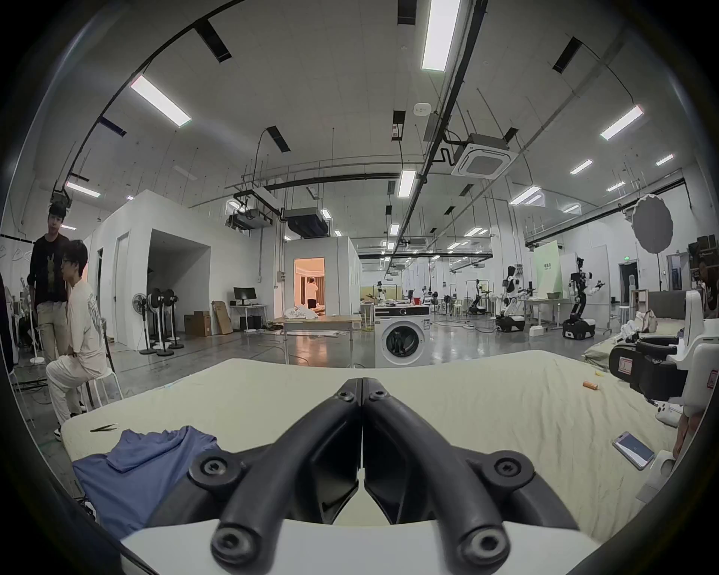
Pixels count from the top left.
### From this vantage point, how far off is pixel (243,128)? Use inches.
157.4 in

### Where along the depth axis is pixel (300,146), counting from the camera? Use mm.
5162 mm

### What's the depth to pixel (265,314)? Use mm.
6523 mm

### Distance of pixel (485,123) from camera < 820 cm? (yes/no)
Yes

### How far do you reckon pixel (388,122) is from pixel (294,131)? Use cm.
247.1 cm

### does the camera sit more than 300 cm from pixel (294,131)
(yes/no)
Yes

